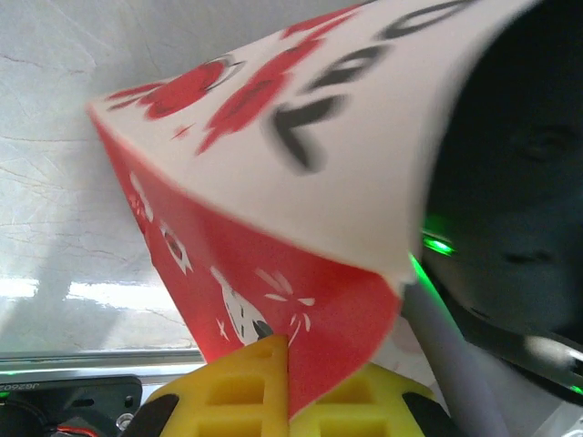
Camera-to-surface at (66, 185) range? -> roughly 26.5 cm
Judging by depth only, is the surface at (283, 370) nearer to the viewer than the surface at (86, 44)? -> yes
When you look at this picture and think about how far things are from the camera, which would you say is nearer, the surface at (452, 169) or the surface at (101, 411)? -> the surface at (452, 169)
